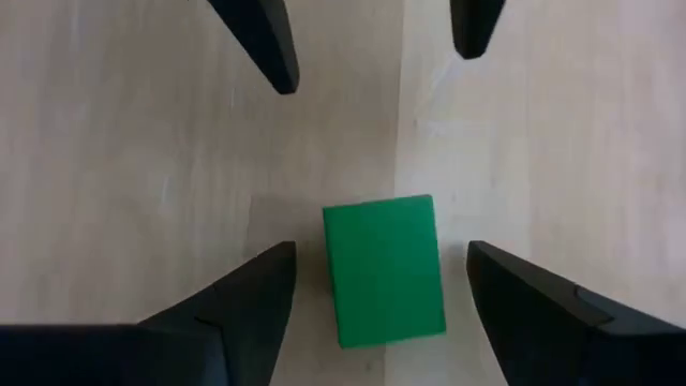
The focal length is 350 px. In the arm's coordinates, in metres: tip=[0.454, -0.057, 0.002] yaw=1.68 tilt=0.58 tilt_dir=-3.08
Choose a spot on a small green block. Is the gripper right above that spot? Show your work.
Small green block: pixel (387, 267)
Where the gripper would land: (377, 254)
Offset right in the image ≈ 0.000 m
Offset up in the image ≈ -0.004 m
Image right, in the arm's axes = (cos(yaw), sin(yaw)) = (cos(1.68), sin(1.68)) = (-0.109, 0.994)
Image up, in the arm's axes = (-sin(yaw), cos(yaw)) = (-0.994, -0.109)
Move = offset right × image right + offset up × image up = 0.000 × (-0.109, 0.994) + (-0.004) × (-0.994, -0.109) = (0.004, 0.000) m
Goal = tip + move = (0.454, -0.057) + (0.004, 0.000) = (0.458, -0.057) m
Length of the move = √(0.004² + 0.000²) = 0.004 m
Lined up (within 0.02 m)? 0.004 < 0.02, so yes
